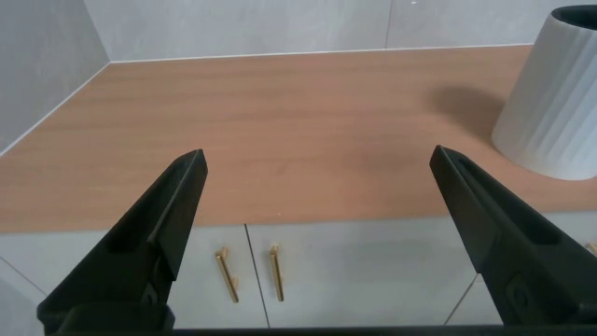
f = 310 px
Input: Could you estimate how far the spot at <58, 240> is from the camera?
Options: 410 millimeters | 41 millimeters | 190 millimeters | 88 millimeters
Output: 410 millimeters
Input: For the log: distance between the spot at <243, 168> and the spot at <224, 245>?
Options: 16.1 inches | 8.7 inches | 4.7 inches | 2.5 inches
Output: 4.7 inches
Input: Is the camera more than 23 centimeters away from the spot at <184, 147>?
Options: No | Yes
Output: Yes
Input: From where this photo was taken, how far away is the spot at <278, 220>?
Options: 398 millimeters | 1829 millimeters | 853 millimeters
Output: 398 millimeters
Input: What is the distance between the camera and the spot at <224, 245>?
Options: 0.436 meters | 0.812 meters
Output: 0.436 meters
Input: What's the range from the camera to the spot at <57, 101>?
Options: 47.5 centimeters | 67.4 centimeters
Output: 67.4 centimeters
